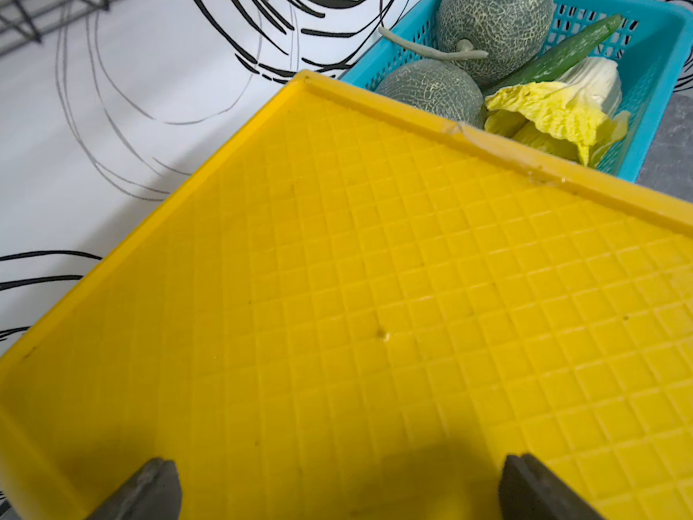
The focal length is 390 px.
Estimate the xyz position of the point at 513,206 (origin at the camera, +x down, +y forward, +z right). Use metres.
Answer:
(-0.018, 0.140, 0.060)

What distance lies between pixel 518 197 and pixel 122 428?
0.148 metres

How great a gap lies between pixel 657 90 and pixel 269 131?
0.352m

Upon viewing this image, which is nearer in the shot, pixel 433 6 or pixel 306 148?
pixel 306 148

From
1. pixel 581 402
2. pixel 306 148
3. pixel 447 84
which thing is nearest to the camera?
pixel 581 402

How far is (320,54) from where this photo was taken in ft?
1.236

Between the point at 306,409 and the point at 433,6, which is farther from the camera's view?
the point at 433,6

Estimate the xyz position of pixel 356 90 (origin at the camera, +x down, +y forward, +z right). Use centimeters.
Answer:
(-7.2, 17.5, 0.4)

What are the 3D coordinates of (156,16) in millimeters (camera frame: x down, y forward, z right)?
(-151, 250, -127)

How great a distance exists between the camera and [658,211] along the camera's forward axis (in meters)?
0.130

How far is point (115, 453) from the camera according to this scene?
0.107 m

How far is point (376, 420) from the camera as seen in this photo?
0.108m

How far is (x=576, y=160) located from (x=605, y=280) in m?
0.249

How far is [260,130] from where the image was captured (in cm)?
17.1

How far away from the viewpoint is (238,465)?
10.4 cm

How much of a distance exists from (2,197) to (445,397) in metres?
0.280

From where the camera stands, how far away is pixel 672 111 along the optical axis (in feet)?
1.542

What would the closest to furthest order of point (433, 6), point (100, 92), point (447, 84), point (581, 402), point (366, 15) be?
point (581, 402) → point (100, 92) → point (447, 84) → point (366, 15) → point (433, 6)

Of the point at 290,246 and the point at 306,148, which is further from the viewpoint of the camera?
the point at 306,148

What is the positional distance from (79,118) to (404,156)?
0.724ft

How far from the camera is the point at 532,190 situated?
0.143m

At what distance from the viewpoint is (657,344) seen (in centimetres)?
11.2

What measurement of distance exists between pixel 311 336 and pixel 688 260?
0.398 feet
